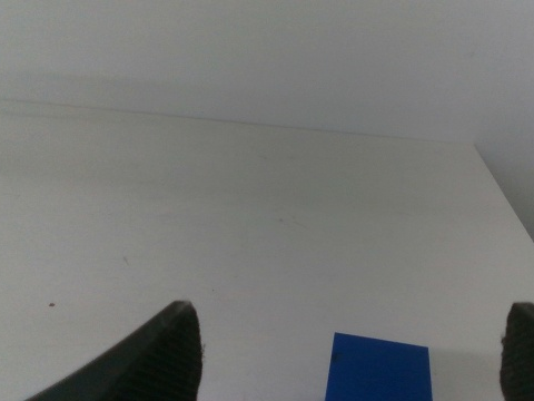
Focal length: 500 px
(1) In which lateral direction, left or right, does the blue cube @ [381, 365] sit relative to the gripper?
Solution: Right
